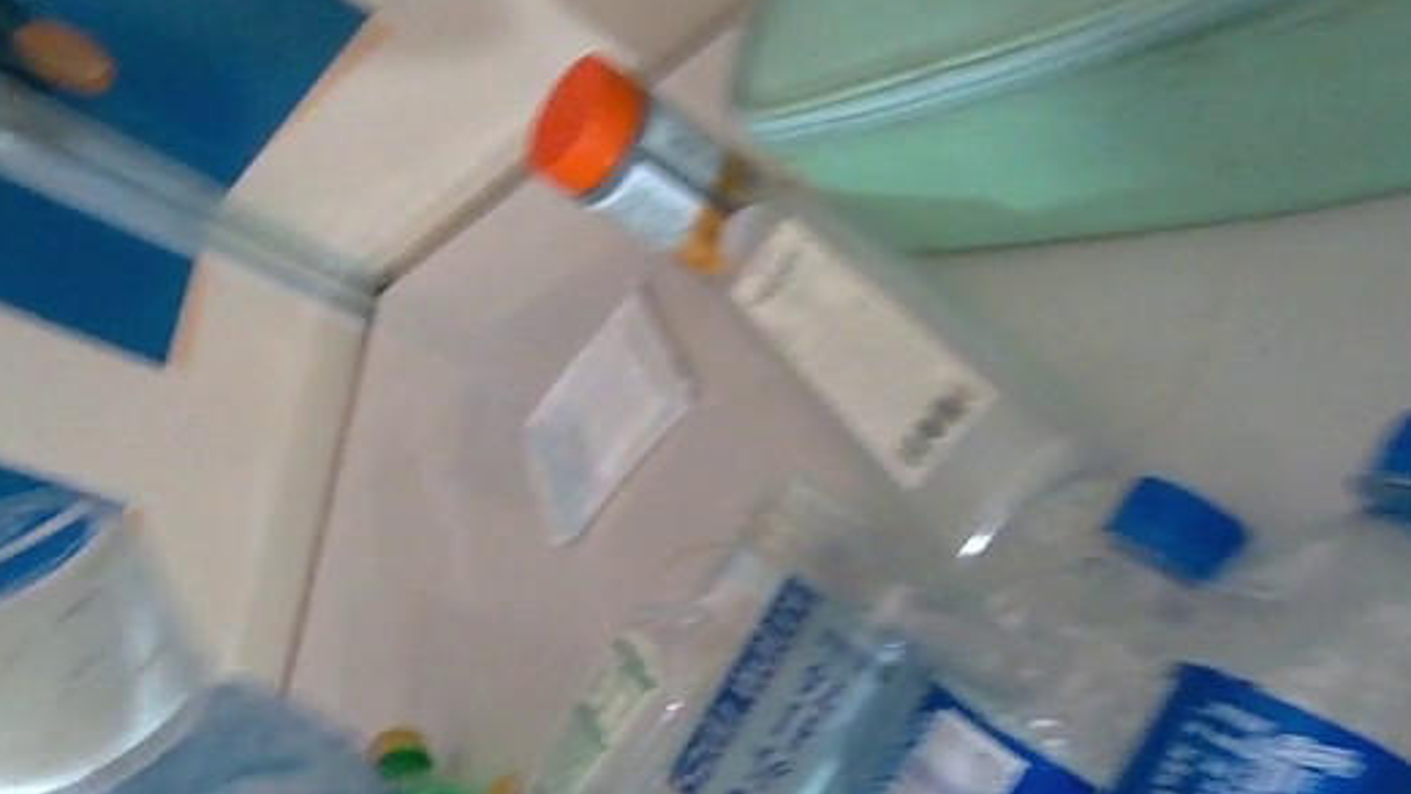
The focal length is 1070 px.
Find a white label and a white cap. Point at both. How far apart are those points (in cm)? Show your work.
White label: pixel (906, 395), depth ≈ 29.8 cm
White cap: pixel (17, 651), depth ≈ 10.5 cm
Offset in the image plane ≈ 15.4 cm
Depth offset = 29.8 − 10.5 = 19.3 cm
Total distance = √(offset in the image plane² + depth offset²) = √(15.4² + 19.3²) = 24.7 cm
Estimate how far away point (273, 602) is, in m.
0.828
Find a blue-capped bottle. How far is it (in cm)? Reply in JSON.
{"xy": [1045, 664], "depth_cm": 25.0}
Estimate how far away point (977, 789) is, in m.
0.247
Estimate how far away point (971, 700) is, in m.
0.259
